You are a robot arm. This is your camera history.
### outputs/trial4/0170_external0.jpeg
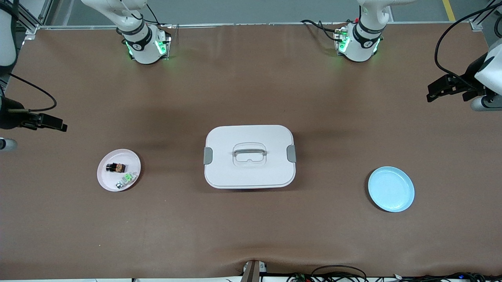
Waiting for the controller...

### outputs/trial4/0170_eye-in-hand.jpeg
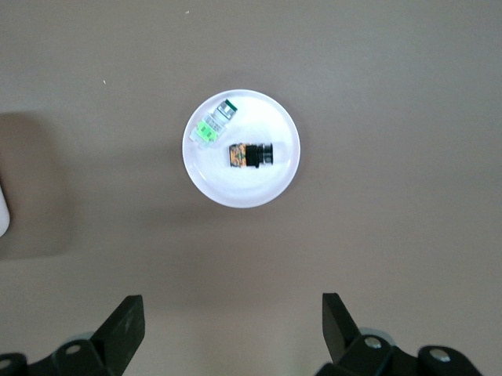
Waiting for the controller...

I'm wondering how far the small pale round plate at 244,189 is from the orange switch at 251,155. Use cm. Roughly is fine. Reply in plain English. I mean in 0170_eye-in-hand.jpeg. About 7 cm, straight-line.
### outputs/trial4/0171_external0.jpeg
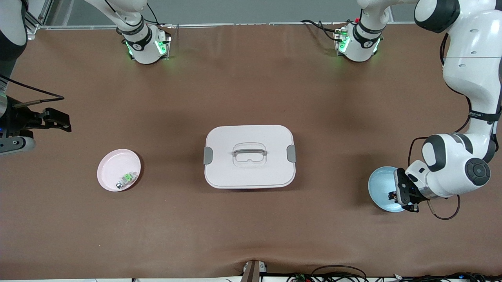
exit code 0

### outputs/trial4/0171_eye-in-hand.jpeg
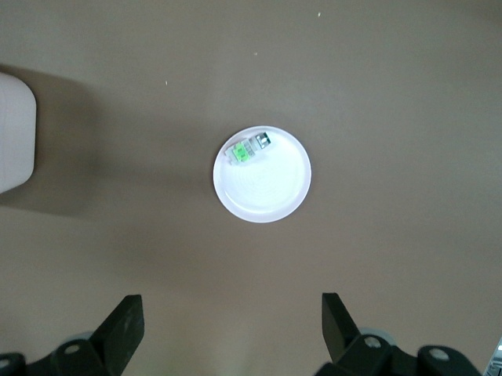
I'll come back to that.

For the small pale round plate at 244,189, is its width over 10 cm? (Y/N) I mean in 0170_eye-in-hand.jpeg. Y
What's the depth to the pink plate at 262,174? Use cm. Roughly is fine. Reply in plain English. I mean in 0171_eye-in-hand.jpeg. Maybe 59 cm.
